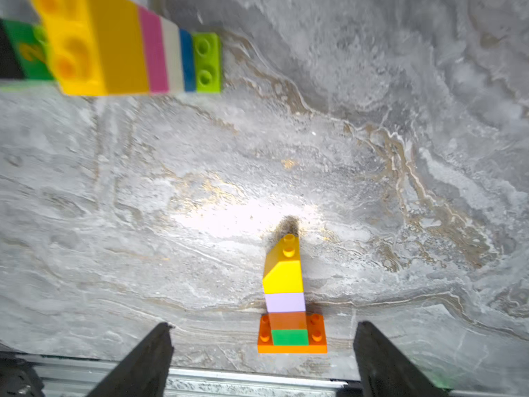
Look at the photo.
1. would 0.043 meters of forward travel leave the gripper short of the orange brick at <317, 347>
Yes
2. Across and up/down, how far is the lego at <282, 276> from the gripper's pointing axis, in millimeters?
11 millimeters right, 42 millimeters down
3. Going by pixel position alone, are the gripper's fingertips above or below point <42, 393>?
Above
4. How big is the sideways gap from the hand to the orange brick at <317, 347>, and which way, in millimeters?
45 millimeters right
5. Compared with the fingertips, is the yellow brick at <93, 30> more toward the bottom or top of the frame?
Top
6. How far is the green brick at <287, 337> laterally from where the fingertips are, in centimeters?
1.7 centimeters right
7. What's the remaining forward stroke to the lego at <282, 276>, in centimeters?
7.8 centimeters
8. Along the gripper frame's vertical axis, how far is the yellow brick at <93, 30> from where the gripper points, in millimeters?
100 millimeters up
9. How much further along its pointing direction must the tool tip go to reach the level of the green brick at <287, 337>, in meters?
0.075 meters
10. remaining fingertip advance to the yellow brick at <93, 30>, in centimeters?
2.6 centimeters
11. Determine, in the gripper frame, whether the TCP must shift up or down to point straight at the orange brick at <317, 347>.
Down
